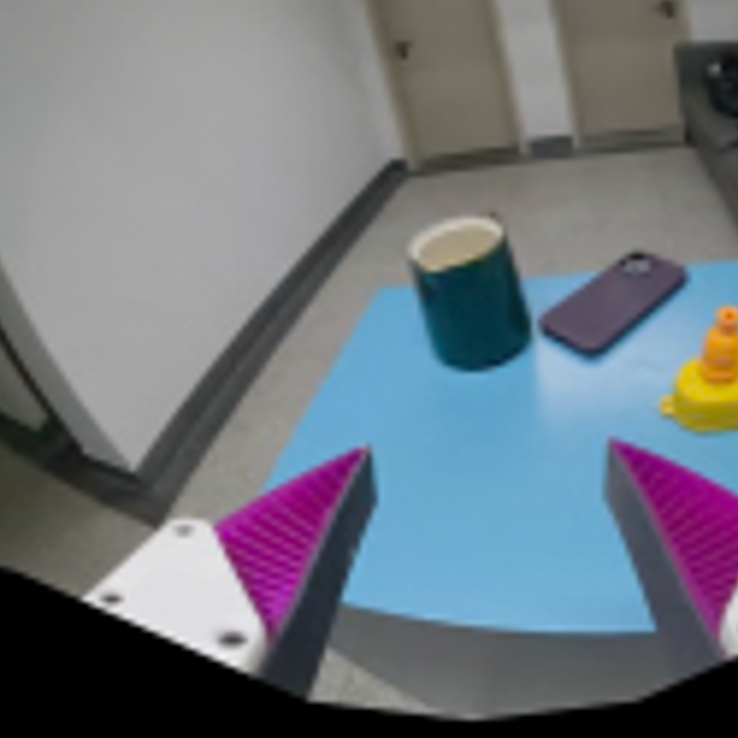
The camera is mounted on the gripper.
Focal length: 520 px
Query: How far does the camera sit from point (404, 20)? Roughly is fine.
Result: 307 cm
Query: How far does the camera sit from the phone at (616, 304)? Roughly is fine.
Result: 46 cm
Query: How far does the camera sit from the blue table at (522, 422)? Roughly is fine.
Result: 41 cm
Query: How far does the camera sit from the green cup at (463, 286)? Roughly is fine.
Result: 42 cm
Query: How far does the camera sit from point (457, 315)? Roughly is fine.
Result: 44 cm
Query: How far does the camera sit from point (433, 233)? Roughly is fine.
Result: 48 cm
